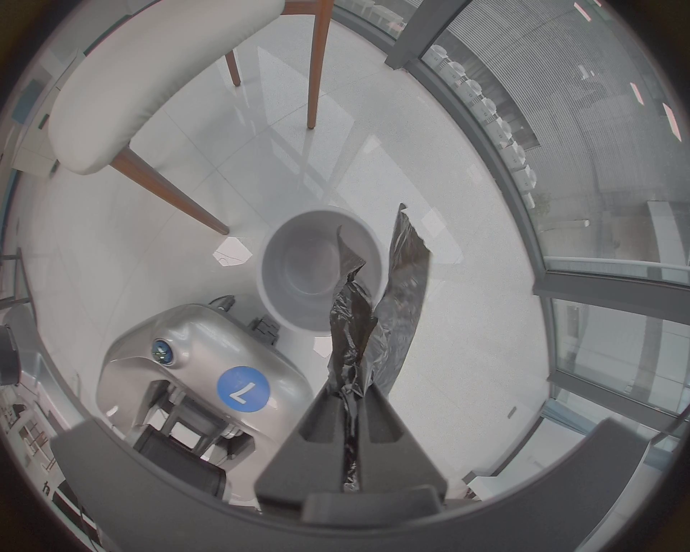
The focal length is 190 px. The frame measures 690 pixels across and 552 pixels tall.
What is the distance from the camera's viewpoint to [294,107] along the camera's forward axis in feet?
1.57

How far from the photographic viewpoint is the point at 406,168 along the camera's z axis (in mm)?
586

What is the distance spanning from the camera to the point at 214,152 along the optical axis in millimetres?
437

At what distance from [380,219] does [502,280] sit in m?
0.73

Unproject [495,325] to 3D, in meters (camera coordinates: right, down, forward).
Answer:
(0.766, 0.250, 0.770)

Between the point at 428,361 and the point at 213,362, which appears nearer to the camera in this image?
the point at 213,362

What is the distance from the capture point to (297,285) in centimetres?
51.1

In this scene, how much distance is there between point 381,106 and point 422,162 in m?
0.27

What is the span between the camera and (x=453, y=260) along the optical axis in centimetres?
66.3

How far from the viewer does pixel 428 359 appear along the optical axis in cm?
67.0

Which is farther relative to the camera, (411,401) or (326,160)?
(411,401)

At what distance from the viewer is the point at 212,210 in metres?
0.46

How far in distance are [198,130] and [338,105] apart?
19.01 inches

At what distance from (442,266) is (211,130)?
93.9 centimetres

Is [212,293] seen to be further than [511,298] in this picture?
No

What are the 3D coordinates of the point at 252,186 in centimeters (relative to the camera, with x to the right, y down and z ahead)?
(-27.3, -26.3, 48.0)

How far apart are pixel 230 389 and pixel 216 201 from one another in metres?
0.49

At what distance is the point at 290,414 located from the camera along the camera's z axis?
0.31 metres

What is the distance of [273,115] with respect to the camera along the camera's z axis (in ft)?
1.53

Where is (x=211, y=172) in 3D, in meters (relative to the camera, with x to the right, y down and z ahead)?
(-0.408, -0.315, 0.443)

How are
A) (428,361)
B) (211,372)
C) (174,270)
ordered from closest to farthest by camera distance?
(211,372)
(174,270)
(428,361)

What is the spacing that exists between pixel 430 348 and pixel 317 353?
441 millimetres

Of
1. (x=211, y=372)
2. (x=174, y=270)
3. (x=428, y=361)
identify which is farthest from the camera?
(x=428, y=361)
